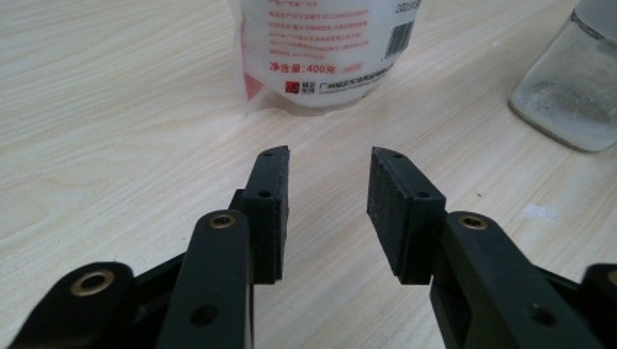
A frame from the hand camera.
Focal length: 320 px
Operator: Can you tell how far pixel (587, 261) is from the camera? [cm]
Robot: 16.6
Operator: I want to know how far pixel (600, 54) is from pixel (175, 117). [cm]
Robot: 25.5
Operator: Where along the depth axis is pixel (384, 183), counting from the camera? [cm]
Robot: 9.7
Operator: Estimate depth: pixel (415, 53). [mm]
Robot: 264
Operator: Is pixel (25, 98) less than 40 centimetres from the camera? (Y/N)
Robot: Y
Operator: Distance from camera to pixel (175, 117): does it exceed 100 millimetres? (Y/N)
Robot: Y
